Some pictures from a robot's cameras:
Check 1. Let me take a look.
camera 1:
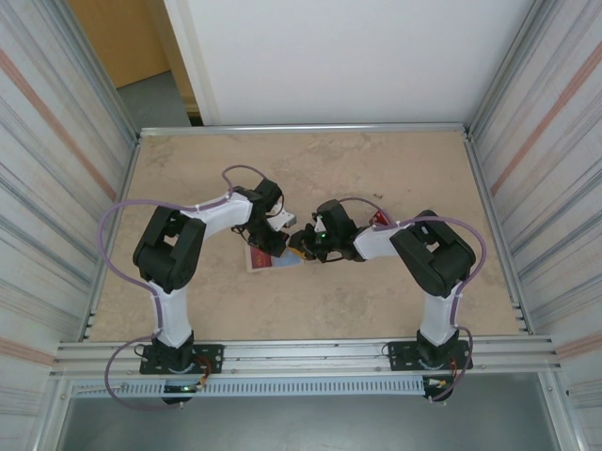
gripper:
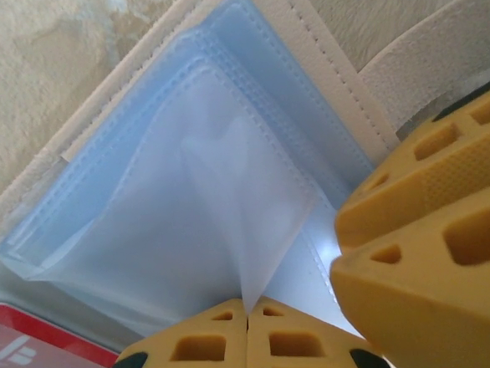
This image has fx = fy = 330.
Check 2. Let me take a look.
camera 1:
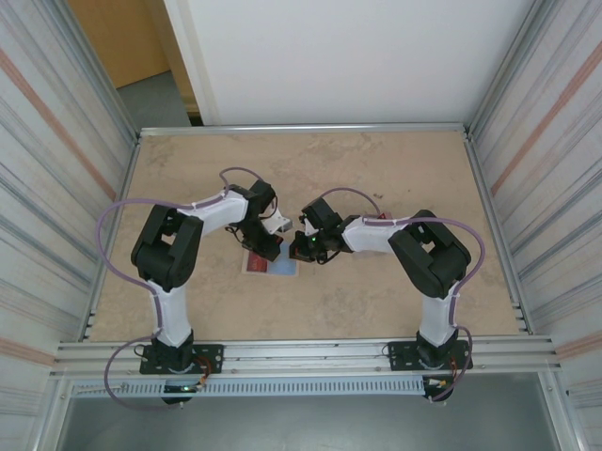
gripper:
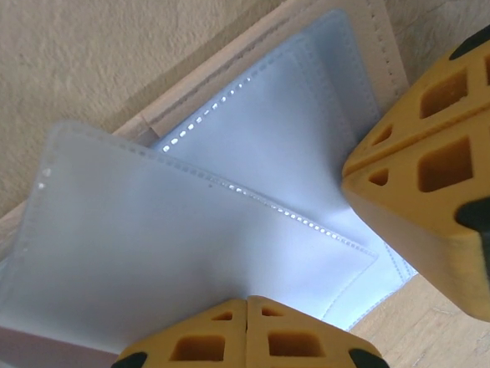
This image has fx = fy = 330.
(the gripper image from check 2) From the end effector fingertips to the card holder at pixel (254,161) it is 0.045 meters.
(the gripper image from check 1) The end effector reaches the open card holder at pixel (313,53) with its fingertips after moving 0.016 meters right, 0.068 meters up and 0.013 meters forward.
